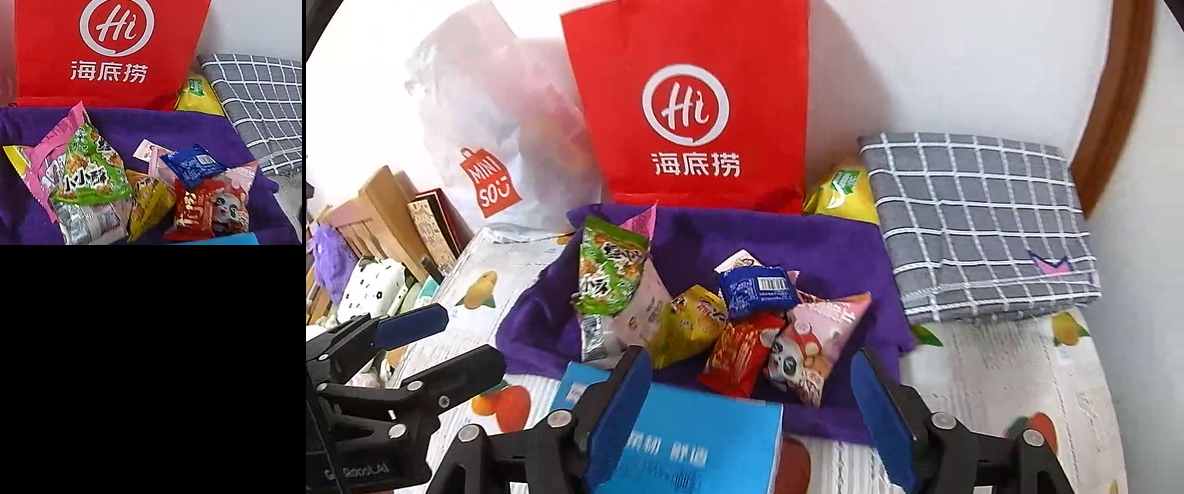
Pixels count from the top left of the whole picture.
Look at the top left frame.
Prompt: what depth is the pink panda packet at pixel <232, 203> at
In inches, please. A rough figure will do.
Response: About 11 inches.

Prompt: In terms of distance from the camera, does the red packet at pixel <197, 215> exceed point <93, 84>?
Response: No.

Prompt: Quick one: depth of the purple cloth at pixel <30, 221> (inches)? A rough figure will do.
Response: About 10 inches.

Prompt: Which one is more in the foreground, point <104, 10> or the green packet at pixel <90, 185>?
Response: The green packet at pixel <90, 185>.

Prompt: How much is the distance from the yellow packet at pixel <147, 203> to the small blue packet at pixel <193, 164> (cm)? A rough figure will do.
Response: About 7 centimeters.

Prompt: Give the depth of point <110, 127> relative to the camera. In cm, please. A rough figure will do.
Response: About 38 centimeters.

